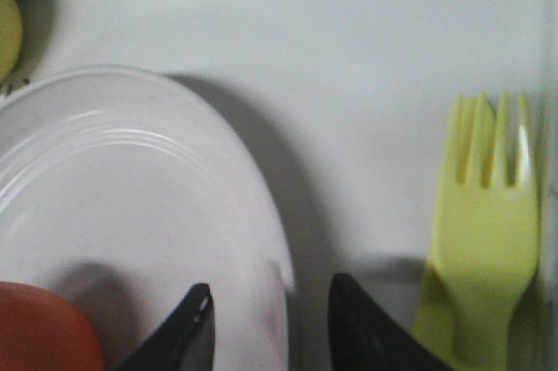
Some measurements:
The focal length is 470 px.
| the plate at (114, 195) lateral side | Left |
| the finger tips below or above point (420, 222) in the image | Below |
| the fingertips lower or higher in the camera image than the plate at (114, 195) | Lower |
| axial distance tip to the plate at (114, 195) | 7 cm |
